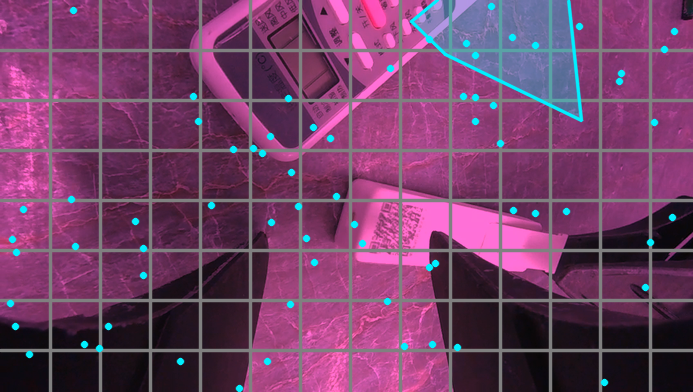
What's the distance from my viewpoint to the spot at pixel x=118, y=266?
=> 12.7 cm
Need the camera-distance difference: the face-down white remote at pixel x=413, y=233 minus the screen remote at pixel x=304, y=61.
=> 4.4 cm
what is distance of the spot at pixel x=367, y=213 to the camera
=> 15.3 cm
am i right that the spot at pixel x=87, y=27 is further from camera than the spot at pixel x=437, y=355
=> no
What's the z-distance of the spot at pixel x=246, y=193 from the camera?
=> 14.4 cm
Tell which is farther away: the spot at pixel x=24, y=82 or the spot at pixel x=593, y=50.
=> the spot at pixel x=593, y=50
